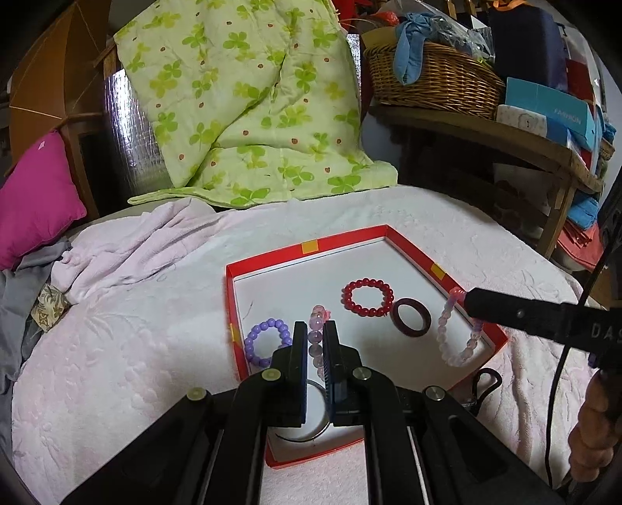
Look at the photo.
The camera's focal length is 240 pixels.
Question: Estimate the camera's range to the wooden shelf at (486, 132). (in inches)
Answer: The depth is 15 inches.

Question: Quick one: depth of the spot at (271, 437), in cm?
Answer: Approximately 16 centimeters.

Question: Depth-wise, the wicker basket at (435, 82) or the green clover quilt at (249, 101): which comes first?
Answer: The wicker basket is in front.

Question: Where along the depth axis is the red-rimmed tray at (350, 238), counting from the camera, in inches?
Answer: About 14 inches.

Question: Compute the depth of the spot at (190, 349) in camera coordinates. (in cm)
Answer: 24 centimeters from the camera.

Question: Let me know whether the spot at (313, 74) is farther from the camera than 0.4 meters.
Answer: yes

